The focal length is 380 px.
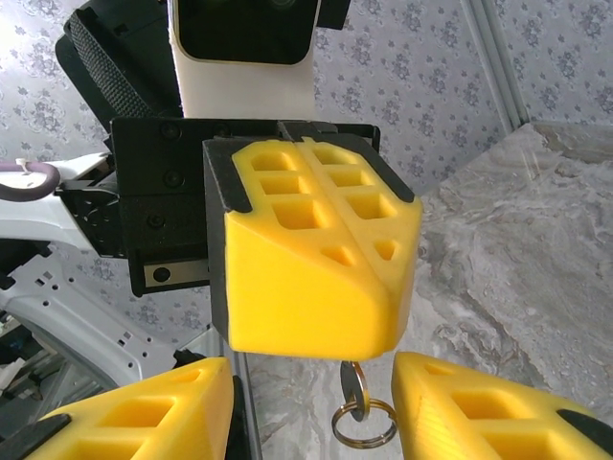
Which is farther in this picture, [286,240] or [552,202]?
[552,202]

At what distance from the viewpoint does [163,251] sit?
0.453 feet

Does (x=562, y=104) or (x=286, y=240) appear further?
(x=562, y=104)

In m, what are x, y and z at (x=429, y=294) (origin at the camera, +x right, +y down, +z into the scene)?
(0.173, 0.091, 0.529)

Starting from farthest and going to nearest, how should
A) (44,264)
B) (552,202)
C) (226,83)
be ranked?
(552,202) → (44,264) → (226,83)

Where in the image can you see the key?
(352,387)

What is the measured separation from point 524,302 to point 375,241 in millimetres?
438

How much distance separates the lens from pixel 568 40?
60.8cm

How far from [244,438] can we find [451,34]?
0.790 meters

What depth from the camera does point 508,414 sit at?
68 mm

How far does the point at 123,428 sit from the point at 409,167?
0.797 metres

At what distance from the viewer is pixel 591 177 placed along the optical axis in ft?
1.756

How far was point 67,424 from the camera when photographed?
0.062 meters

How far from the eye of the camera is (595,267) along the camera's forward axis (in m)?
0.421

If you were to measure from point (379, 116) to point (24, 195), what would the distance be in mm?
629

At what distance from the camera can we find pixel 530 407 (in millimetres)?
64

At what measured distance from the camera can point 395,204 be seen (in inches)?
3.61

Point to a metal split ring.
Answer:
(365, 424)

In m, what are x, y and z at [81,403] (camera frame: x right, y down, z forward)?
(-0.042, 0.032, 0.069)
